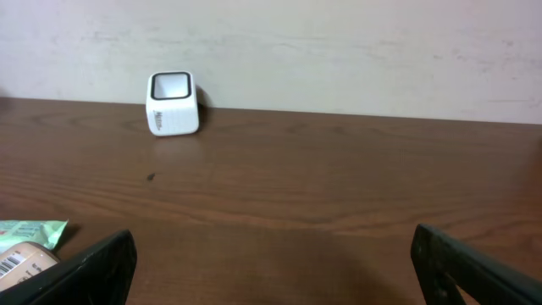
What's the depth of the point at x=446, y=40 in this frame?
Approximately 50.3 centimetres
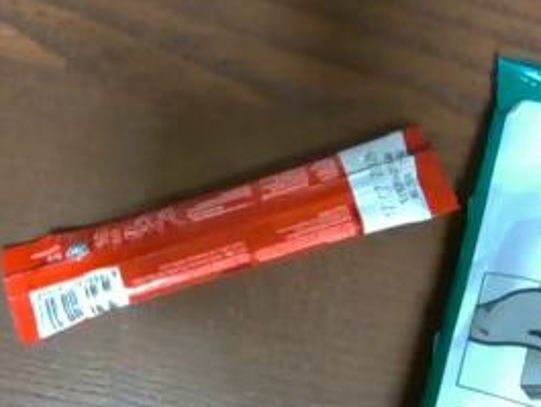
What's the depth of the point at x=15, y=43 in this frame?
Approximately 24.0 centimetres
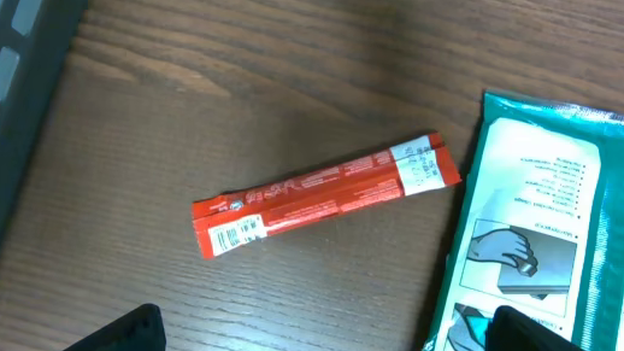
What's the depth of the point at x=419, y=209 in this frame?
Approximately 23.5 centimetres
